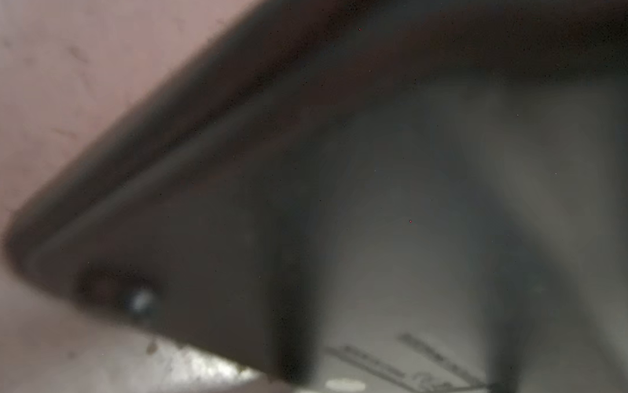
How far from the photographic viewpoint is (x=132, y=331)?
0.081 m

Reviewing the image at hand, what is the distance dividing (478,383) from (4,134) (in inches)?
3.91

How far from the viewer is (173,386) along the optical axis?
3.39 inches

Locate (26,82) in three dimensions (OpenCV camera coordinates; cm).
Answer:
(-4.3, -1.7, 7.2)

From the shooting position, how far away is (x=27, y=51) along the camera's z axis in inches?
2.81

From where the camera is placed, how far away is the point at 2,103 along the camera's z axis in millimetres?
70

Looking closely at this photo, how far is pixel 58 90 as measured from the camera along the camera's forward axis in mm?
74

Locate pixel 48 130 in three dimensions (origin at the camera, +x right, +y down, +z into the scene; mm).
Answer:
(-42, -10, 74)

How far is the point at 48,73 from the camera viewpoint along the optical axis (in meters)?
0.073

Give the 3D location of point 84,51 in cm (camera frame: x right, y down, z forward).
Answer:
(-3.7, -2.3, 7.6)

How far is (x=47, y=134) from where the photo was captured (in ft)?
0.241

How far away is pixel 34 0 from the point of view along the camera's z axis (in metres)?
0.072

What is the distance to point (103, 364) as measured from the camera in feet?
0.260
